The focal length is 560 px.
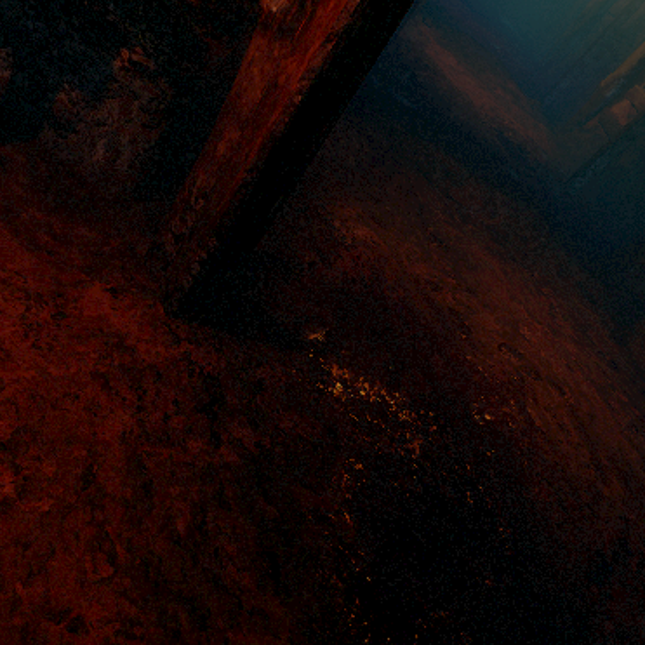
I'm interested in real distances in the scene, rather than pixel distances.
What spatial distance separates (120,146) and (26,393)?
1.77 meters

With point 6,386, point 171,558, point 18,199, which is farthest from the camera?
point 18,199

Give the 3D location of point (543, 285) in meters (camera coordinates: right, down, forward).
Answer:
(2.37, -0.34, 6.74)

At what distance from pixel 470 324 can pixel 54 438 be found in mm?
3693

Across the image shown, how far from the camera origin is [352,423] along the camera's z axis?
3325mm

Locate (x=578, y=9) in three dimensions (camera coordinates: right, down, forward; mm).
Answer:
(8354, -10333, 22349)

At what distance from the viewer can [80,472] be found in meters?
2.05

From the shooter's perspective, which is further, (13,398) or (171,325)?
(171,325)

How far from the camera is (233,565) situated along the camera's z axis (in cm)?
211

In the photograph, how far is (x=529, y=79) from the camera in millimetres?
17891

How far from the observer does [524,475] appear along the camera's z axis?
3.96 metres

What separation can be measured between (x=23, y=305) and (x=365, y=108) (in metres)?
5.72

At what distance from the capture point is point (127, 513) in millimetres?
2022

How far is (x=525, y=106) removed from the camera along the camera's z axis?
14.3 metres

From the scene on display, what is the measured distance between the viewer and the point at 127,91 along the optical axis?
3223mm

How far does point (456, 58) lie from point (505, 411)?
11.3 m

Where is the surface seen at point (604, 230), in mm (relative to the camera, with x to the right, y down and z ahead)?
(4576, -1415, 10497)

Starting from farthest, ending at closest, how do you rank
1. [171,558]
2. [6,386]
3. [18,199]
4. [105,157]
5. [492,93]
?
[492,93], [105,157], [18,199], [6,386], [171,558]

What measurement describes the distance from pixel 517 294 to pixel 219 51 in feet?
12.9

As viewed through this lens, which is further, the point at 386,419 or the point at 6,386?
the point at 386,419

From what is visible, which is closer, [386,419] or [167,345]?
[167,345]

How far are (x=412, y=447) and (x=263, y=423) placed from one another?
1108mm

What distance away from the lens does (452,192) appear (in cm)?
728
